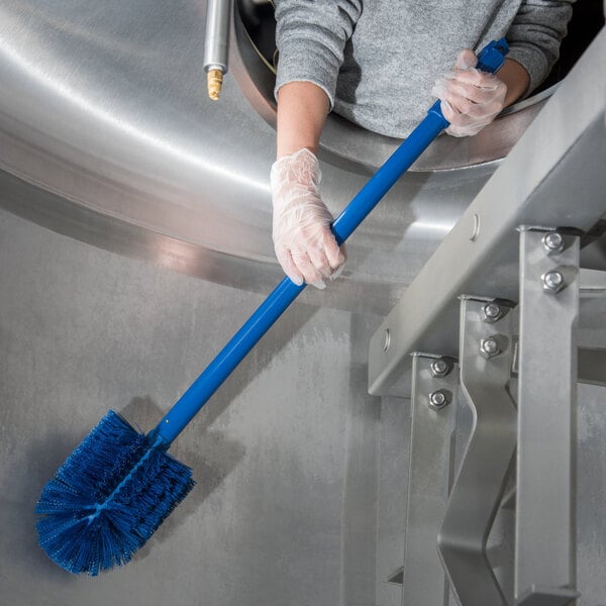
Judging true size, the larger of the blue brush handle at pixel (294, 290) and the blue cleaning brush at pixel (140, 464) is the blue cleaning brush.
